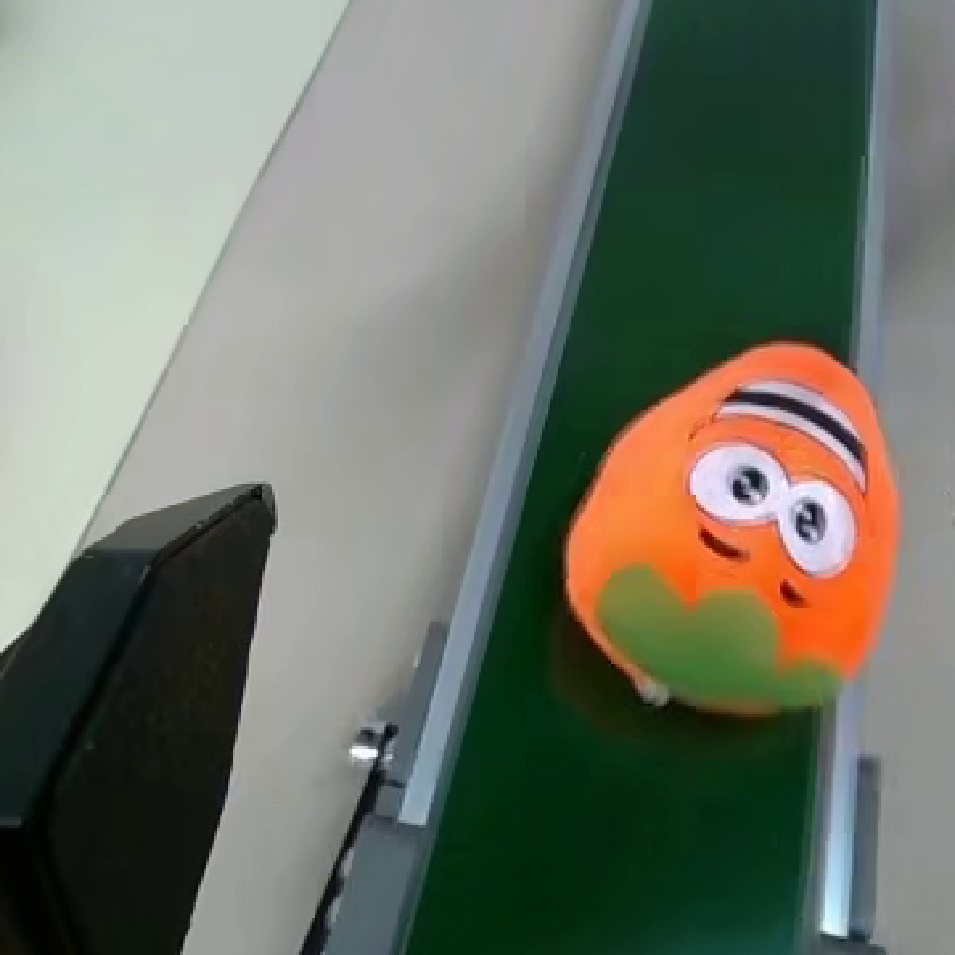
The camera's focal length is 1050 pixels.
**Question:** how wide the orange toy at (734, 525) is? Give it in inches. Number only.
**Answer:** 3

**Question:** I want to know how far the orange toy at (734, 525) is from the camera. Give it in inches. Number only.
**Answer:** 8

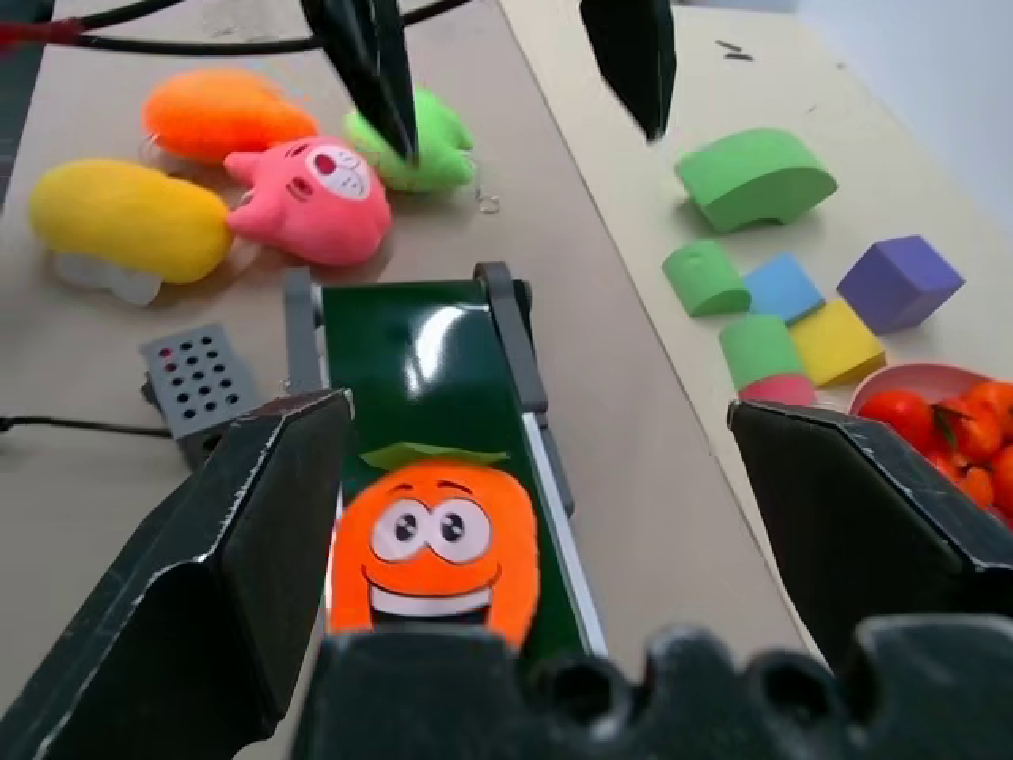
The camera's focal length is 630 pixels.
**Question:** I want to know how far the orange toy at (206, 114) is from the camera. Give it in inches. Number only.
**Answer:** 15

